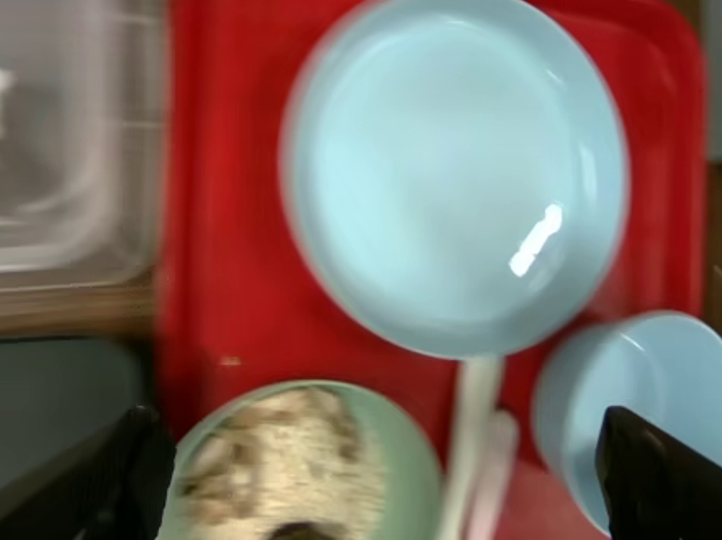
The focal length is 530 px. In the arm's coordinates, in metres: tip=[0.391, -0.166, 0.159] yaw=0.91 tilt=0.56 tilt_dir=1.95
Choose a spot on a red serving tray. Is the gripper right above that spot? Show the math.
Red serving tray: at (256, 329)
Going straight down, the gripper lands at: (277, 323)
Offset right in the image ≈ -0.010 m
Offset up in the image ≈ -0.003 m
Image right, in the arm's axes = (cos(yaw), sin(yaw)) = (cos(0.91), sin(0.91)) = (0.614, 0.790)
Image up, in the arm's axes = (-sin(yaw), cos(yaw)) = (-0.790, 0.614)
Move = offset right · image right + offset up · image up = -0.010 · (0.614, 0.790) + (-0.003) · (-0.790, 0.614) = (-0.004, -0.010) m
Goal = tip + move = (0.391, -0.166) + (-0.004, -0.010) = (0.387, -0.176) m
Length of the move = √((-0.004)² + (-0.010)²) = 0.011 m
Lined up (within 0.02 m)? 0.011 < 0.02, so yes
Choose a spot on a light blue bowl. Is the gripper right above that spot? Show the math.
Light blue bowl: at (652, 362)
Going straight down, the gripper lands at: (277, 323)
Offset right in the image ≈ 0.222 m
Offset up in the image ≈ -0.029 m
Image right, in the arm's axes = (cos(yaw), sin(yaw)) = (cos(0.91), sin(0.91)) = (0.614, 0.790)
Image up, in the arm's axes = (-sin(yaw), cos(yaw)) = (-0.790, 0.614)
Move = offset right · image right + offset up · image up = 0.222 · (0.614, 0.790) + (-0.029) · (-0.790, 0.614) = (0.159, 0.158) m
Goal = tip + move = (0.391, -0.166) + (0.159, 0.158) = (0.550, -0.008) m
Length of the move = √(0.159² + 0.158²) = 0.224 m
Lined up (within 0.02 m)? 0.224 ≥ 0.02, so no
